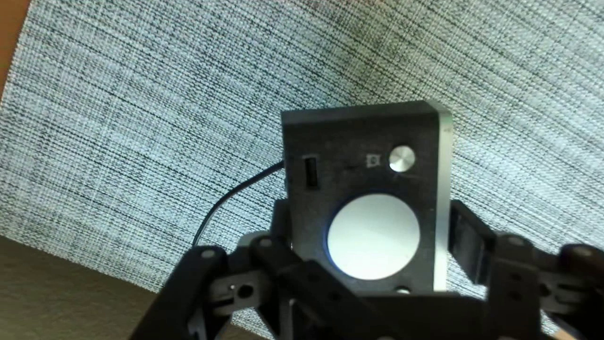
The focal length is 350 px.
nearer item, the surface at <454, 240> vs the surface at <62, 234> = the surface at <454, 240>
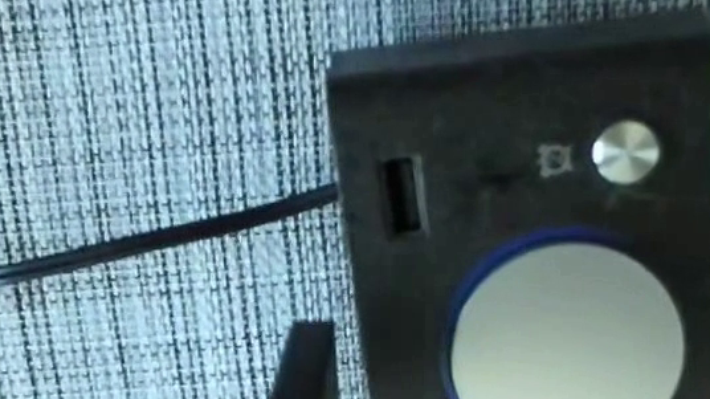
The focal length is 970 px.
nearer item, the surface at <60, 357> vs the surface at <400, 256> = the surface at <400, 256>
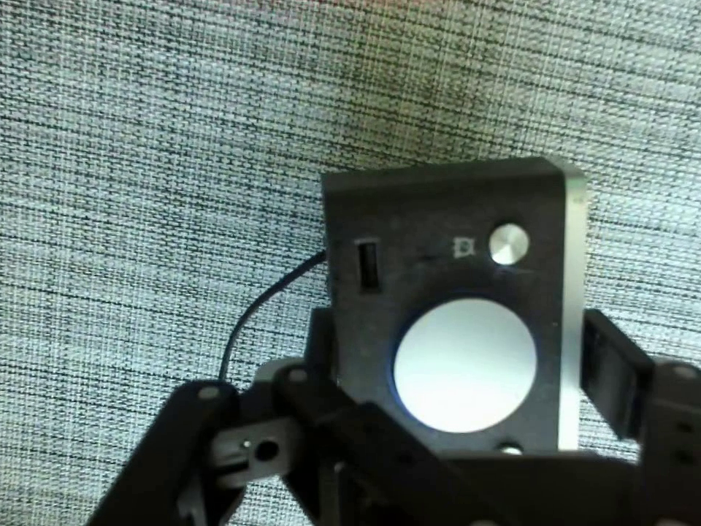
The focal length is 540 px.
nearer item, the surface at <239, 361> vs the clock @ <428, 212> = the clock @ <428, 212>
